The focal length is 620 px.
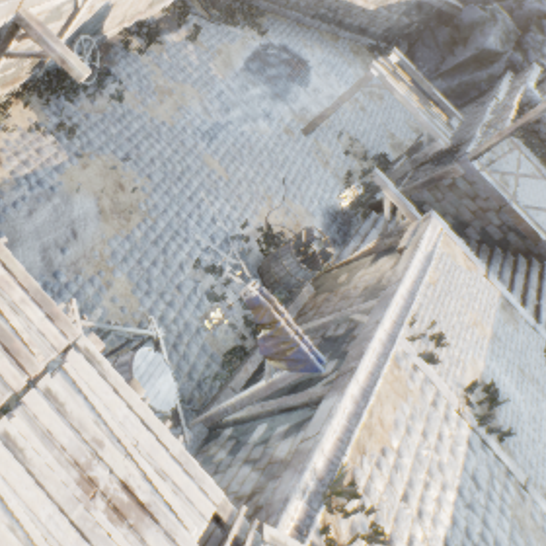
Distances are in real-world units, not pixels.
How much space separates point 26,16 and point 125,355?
5.48 meters

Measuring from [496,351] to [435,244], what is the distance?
2269mm

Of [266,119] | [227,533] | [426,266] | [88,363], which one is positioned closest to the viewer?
[88,363]

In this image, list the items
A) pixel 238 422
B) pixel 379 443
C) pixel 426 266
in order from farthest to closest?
pixel 426 266 → pixel 238 422 → pixel 379 443

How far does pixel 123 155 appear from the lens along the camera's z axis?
1358 cm

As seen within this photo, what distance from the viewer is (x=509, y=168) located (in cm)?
2066

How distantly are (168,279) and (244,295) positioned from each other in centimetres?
364

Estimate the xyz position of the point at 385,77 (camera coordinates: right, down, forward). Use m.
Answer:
(3.17, -5.78, 18.53)

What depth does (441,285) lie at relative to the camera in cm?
1310

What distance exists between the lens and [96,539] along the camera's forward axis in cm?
538

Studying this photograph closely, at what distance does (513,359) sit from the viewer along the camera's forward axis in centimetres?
1346

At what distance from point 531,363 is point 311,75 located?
44.3 ft

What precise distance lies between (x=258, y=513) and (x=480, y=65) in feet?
88.4

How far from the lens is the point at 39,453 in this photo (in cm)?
531

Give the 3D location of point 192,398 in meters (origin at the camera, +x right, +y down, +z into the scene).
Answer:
(-1.53, 2.19, 11.63)

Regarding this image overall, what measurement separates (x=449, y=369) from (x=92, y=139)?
26.9 feet

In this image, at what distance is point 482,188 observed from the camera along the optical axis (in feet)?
61.2

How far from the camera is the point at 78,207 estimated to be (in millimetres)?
11844

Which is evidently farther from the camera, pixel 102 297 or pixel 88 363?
pixel 102 297

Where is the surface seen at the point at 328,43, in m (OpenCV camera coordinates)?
(2.31, -9.82, 26.42)

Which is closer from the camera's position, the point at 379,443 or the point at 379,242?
the point at 379,443

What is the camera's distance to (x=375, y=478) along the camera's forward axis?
8.76m

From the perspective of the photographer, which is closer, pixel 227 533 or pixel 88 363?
pixel 88 363
